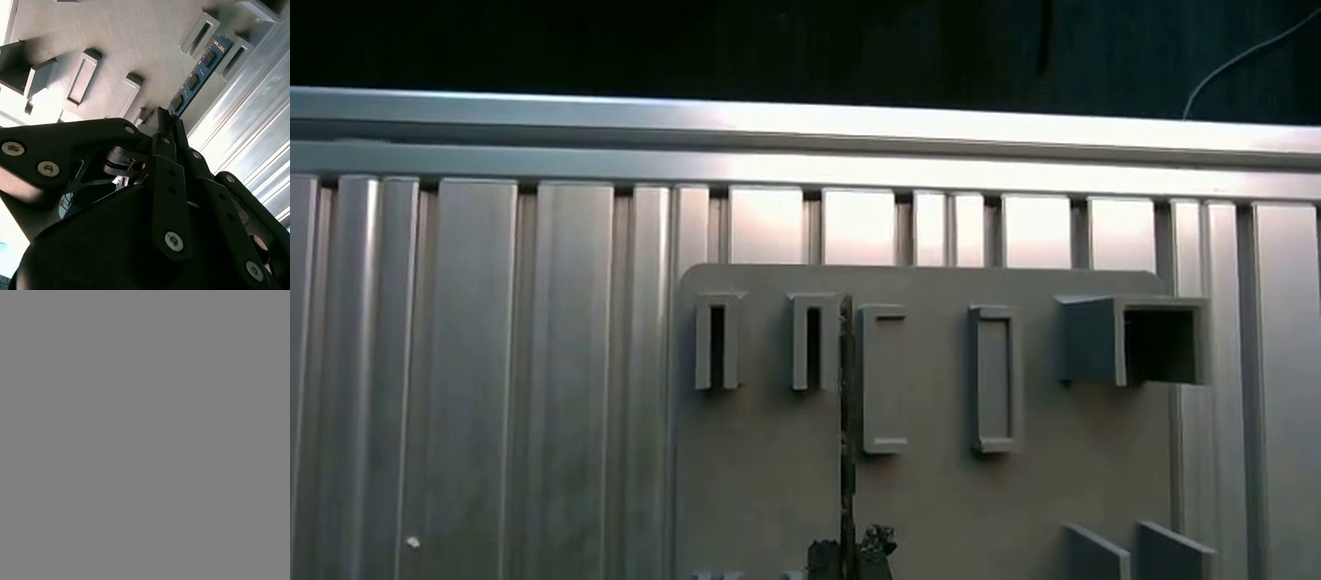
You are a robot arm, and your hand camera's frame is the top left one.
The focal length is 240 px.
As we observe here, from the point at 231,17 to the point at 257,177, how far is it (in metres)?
0.190

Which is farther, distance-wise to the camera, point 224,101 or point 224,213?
point 224,101

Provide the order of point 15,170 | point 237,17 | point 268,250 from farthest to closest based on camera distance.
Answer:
point 237,17 > point 268,250 > point 15,170

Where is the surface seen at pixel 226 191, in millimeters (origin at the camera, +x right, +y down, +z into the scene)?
(35, 20, 101)

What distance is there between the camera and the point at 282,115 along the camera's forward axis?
0.252 meters

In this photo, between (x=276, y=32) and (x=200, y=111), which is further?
(x=200, y=111)

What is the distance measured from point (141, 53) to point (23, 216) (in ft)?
0.643

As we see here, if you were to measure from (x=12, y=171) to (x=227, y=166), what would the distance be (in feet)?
0.872

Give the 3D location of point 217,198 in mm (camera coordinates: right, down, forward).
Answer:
(28, 21, 93)

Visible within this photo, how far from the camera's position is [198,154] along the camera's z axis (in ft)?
0.434

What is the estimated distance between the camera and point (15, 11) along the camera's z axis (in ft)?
0.747

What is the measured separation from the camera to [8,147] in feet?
0.253

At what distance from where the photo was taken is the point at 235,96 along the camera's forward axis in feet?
0.813

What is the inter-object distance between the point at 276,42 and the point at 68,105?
8.71 inches

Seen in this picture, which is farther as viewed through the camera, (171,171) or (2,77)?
(2,77)

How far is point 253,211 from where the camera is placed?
0.106 m

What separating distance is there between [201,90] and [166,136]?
0.426 feet

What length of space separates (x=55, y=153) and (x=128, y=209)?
0.032 m

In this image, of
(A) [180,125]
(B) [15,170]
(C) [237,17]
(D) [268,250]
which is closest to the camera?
(B) [15,170]

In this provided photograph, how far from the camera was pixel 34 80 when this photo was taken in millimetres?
225

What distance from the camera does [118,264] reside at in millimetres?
61

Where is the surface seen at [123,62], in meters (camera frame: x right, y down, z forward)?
(-0.021, -0.082, 0.237)

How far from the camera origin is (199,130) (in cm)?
27.3
